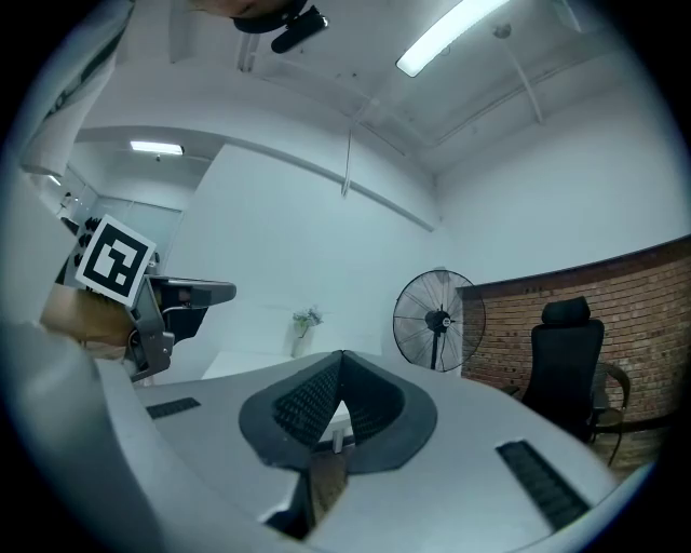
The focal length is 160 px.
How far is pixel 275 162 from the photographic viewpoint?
1.089 meters

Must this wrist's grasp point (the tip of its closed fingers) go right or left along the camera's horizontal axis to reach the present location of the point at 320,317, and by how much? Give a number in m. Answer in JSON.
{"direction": "left", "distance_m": 0.132}

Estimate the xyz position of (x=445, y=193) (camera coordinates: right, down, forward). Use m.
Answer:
(1.483, -1.148, 2.047)

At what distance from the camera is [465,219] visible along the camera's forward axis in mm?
1737

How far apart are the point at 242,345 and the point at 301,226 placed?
33.37 inches

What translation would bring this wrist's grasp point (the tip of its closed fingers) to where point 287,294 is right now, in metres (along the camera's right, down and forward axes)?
(-0.347, 0.088, 0.867)

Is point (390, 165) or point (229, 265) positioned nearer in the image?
point (229, 265)

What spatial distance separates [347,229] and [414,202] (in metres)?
1.071

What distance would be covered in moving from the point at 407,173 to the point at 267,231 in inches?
75.00

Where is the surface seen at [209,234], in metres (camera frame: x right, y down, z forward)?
(-0.805, -0.219, 0.799)

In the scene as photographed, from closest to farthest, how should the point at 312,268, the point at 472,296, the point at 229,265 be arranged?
the point at 229,265
the point at 312,268
the point at 472,296

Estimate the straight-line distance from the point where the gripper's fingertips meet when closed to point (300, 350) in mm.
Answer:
905

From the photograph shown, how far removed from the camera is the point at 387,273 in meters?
1.422

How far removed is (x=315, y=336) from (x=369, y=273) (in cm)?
64.6

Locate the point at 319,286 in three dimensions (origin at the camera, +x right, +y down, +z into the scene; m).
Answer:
(-0.173, 0.102, 1.085)

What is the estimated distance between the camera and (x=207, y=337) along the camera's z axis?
2.291 feet

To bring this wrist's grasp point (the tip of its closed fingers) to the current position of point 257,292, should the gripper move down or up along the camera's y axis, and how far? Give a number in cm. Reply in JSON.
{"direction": "down", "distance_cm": 6.8}

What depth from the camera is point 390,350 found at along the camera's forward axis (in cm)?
128.0

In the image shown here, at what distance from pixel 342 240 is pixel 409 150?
6.203 feet

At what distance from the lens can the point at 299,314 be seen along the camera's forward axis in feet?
2.810

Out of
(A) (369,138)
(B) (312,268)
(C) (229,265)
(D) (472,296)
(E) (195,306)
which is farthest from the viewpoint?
(A) (369,138)

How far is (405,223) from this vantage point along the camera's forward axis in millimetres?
1720

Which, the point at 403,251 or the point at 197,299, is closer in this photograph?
the point at 197,299

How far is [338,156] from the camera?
1346 millimetres

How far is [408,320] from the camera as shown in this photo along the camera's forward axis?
1.188 meters

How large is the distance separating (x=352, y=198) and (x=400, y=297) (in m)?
0.950

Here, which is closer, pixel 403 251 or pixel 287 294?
pixel 287 294
